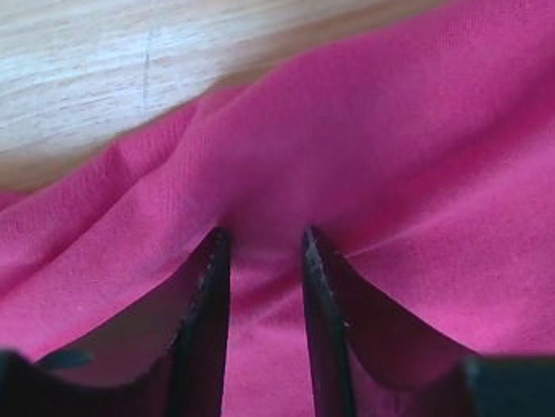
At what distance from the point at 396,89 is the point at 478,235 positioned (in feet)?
0.132

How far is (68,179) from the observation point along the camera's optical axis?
0.472 feet

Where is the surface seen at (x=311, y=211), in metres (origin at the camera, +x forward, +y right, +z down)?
(0.141, 0.008, 0.001)

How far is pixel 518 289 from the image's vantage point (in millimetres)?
144

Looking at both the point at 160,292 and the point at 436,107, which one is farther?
the point at 436,107

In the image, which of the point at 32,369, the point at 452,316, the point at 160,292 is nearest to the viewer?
the point at 32,369

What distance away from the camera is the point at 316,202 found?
14.0 cm

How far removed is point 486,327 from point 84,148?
0.341 ft

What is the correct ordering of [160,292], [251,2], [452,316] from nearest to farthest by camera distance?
1. [160,292]
2. [251,2]
3. [452,316]

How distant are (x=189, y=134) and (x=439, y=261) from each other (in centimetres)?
6.4

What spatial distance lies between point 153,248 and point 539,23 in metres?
0.092

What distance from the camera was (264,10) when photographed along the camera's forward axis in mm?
126

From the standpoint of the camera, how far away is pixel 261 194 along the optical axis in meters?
0.139

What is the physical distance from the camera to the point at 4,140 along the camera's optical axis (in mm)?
147

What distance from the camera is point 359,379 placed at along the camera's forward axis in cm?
6.5

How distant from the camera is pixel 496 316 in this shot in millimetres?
148

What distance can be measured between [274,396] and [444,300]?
0.054 metres

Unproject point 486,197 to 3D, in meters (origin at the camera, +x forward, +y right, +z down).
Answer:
(0.134, 0.045, -0.003)

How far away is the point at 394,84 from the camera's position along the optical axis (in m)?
0.124

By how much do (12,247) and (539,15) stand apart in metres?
0.125

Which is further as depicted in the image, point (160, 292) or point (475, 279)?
point (475, 279)

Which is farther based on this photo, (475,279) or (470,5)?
(475,279)

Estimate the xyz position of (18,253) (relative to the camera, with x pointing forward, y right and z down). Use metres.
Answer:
(0.147, -0.061, 0.010)
